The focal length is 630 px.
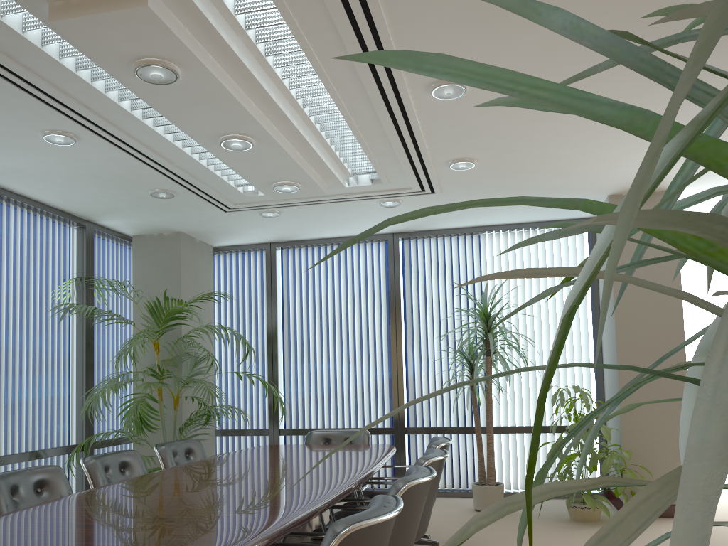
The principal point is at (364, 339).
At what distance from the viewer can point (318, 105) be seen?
3.94 metres

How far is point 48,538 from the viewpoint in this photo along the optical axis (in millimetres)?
2394

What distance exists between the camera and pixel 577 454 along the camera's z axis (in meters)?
5.72

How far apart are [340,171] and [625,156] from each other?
7.47 feet

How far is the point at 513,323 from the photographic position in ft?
23.3

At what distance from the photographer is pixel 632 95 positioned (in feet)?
12.8

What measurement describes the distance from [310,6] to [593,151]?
2.83 m

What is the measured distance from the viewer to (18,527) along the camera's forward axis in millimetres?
2610

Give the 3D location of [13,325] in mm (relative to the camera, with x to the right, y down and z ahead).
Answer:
(-3120, -128, 5576)

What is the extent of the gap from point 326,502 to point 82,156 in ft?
10.8

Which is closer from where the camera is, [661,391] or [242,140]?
[242,140]

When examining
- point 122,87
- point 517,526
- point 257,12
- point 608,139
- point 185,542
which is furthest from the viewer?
point 517,526

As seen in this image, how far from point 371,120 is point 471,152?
100 centimetres

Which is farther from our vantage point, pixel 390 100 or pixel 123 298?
pixel 123 298

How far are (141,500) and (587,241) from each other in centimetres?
561

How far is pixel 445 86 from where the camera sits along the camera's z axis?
12.0 ft

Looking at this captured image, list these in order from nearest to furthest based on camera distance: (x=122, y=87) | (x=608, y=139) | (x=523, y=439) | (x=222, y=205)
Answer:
(x=122, y=87), (x=608, y=139), (x=222, y=205), (x=523, y=439)

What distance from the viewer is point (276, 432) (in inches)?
294

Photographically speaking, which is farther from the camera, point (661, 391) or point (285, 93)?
point (661, 391)

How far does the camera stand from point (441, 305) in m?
7.28

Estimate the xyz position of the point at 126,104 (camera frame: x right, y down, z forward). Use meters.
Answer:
(-1.47, -1.45, 3.88)

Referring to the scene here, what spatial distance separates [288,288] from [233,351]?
106 cm

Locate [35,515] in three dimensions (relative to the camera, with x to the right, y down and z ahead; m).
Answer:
(-1.50, 0.80, 2.85)
